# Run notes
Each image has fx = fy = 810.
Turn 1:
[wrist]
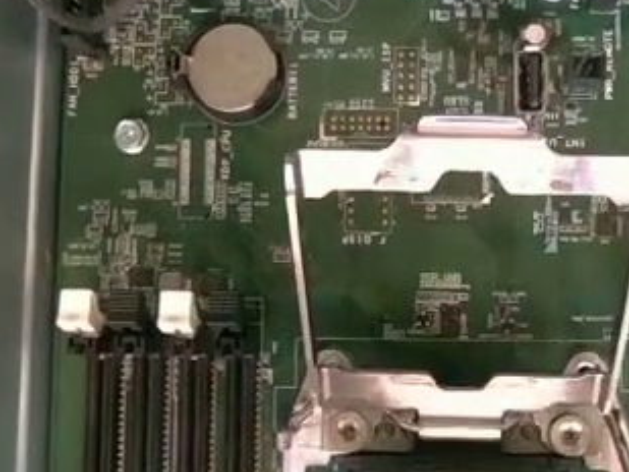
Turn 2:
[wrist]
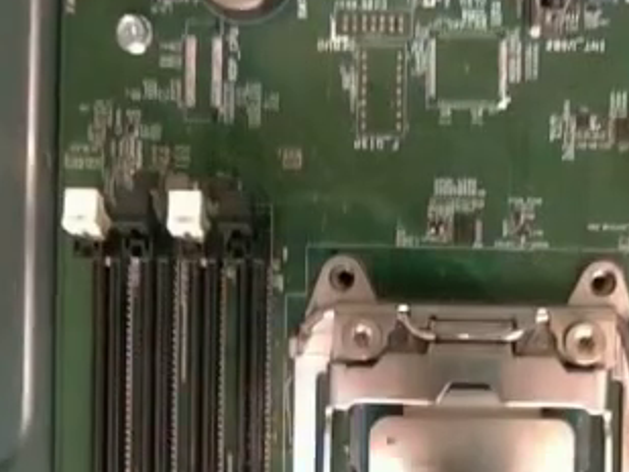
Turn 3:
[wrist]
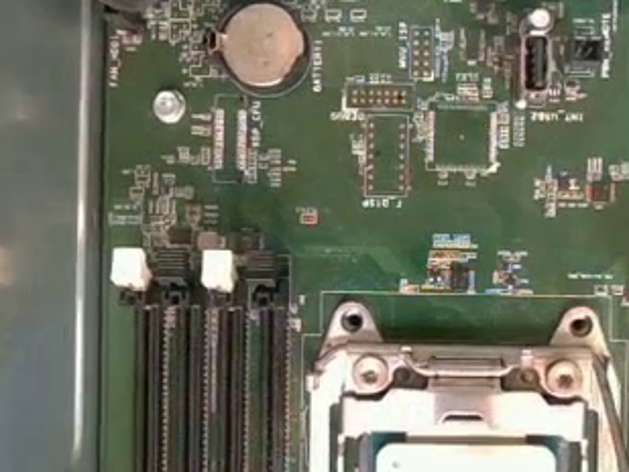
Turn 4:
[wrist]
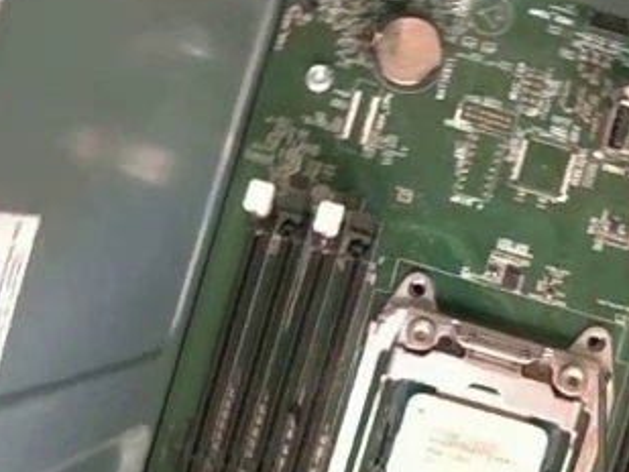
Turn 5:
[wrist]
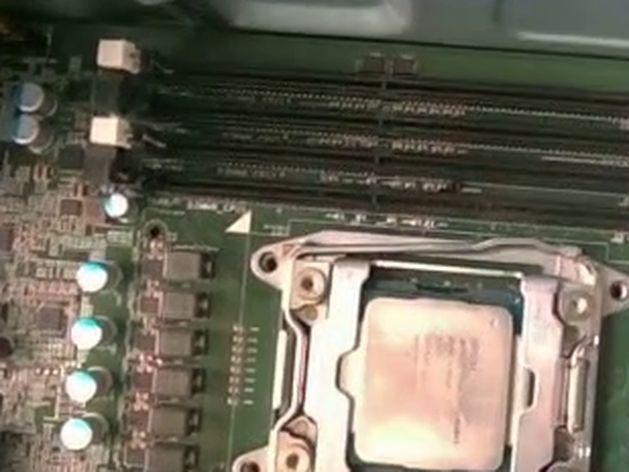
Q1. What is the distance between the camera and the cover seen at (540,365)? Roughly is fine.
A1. 20 cm

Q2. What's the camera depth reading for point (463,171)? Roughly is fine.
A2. 21 cm

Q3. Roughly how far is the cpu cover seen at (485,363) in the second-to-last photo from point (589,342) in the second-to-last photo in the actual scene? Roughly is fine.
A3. 3 cm

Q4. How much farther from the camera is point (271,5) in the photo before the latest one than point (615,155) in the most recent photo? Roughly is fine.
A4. 4 cm

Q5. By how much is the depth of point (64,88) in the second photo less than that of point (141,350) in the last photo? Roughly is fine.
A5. 4 cm

